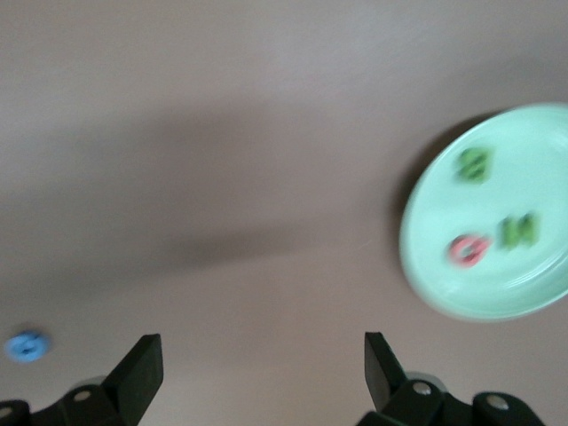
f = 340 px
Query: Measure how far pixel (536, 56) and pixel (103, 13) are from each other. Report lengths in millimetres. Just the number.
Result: 340
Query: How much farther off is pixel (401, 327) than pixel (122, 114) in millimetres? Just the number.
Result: 78
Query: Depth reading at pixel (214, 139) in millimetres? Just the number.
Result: 290
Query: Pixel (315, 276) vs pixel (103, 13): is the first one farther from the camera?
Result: yes
